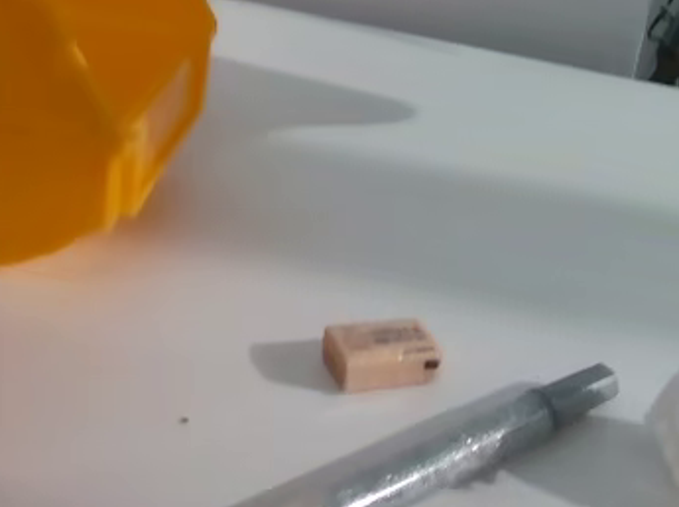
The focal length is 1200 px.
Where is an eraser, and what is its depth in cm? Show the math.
Pixel: (390, 354)
Opposite edges: (325, 361), (439, 349)
Span in the image = sqrt((439 - 325)**2 + (361 - 349)**2) = 115 px
Real span ~ 3.5 cm
Depth = focal length * real span / span in the image = 1200 * 3.5 / 115 = 36.5 cm
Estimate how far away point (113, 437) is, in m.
0.33
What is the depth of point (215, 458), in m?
0.33
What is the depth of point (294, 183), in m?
0.50
